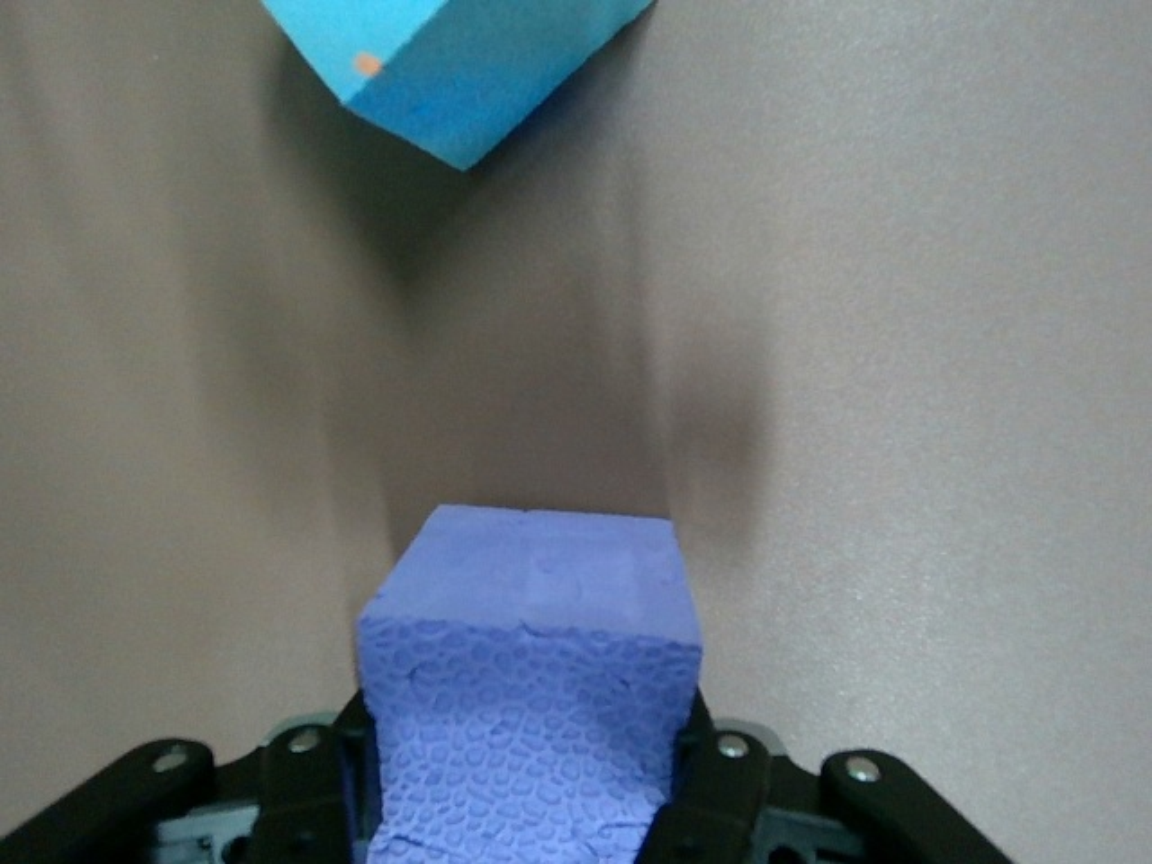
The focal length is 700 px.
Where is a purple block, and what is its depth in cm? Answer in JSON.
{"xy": [530, 639], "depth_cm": 11.5}
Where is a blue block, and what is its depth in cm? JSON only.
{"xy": [445, 72], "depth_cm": 11.8}
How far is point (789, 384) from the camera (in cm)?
16.1
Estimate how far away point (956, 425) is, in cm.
15.6
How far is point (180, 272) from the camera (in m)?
0.181
